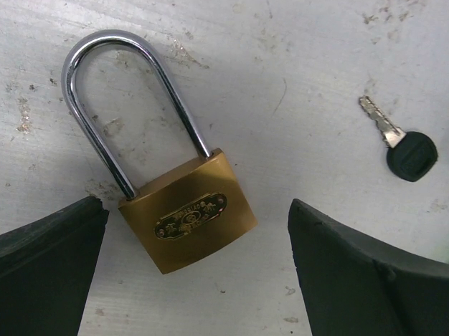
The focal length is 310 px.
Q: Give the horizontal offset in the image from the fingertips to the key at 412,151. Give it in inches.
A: right: 4.8
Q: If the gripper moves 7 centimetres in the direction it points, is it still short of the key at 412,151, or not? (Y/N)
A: N
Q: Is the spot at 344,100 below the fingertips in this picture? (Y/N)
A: N
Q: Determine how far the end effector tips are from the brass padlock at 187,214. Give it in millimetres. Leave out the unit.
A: 6
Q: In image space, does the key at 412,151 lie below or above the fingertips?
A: above
